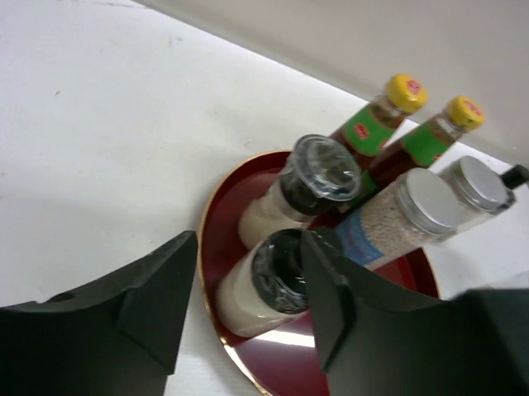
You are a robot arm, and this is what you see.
(1) How far must the fingertips go to be at the tray at (x=213, y=248)? Answer in a sentence.
Solution: The tray at (x=213, y=248) sits 7.2 in from the gripper's fingertips.
(2) How far do the arm's fingertips sit from the red sauce bottles at (x=380, y=124)? Answer in a sentence.
Solution: Right now, the red sauce bottles at (x=380, y=124) is 7.0 in from the gripper tips.
(3) Q: lateral offset of the black-capped jar at (x=269, y=285) from the end effector's fingertips. Answer in a sentence.
Solution: The arm's lateral step to align the jaws with the black-capped jar at (x=269, y=285) is 0.5 in right.
